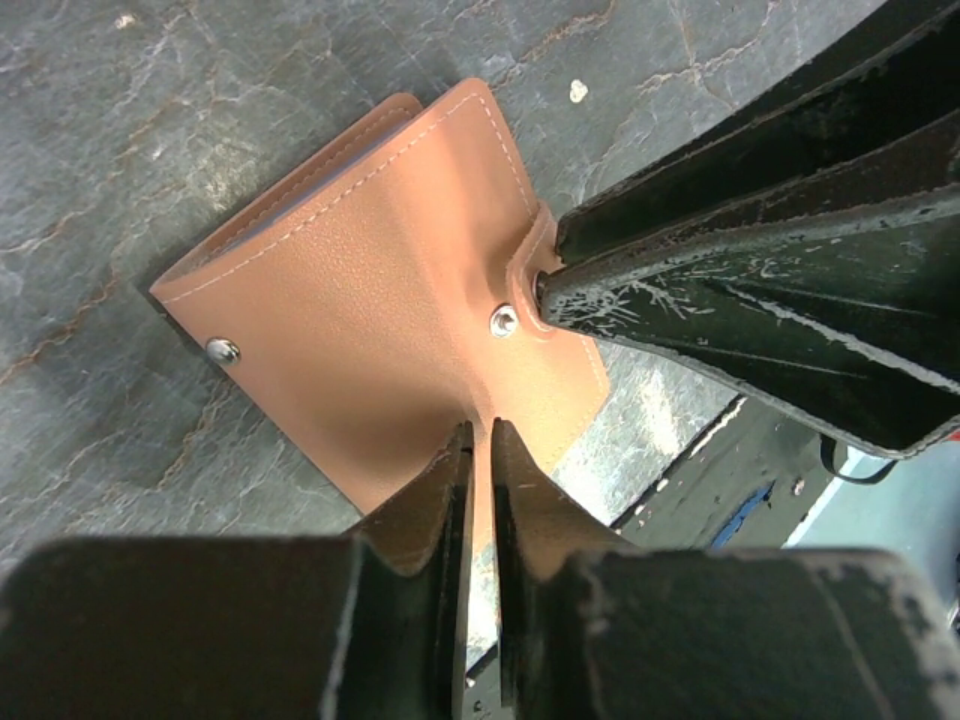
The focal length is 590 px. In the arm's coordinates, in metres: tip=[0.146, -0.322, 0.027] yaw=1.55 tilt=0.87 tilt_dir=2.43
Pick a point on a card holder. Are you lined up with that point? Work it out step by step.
Card holder: pixel (345, 299)
Where the gripper would land if lowered vertically: (439, 418)
Error right in the image ≈ -0.033 m
Error up in the image ≈ 0.038 m
Image right, in the arm's axes = (cos(yaw), sin(yaw)) = (cos(1.55), sin(1.55)) = (0.021, 1.000)
Image up, in the arm's axes = (-sin(yaw), cos(yaw)) = (-1.000, 0.021)
Move = error right × image right + error up × image up = -0.033 × (0.021, 1.000) + 0.038 × (-1.000, 0.021) = (-0.039, -0.032) m
New position = tip + move = (0.146, -0.322) + (-0.039, -0.032) = (0.107, -0.354) m
Distance to move = √((-0.039)² + (-0.032)²) = 0.050 m
Lined up (within 0.02 m)? 0.050 ≥ 0.02, so no
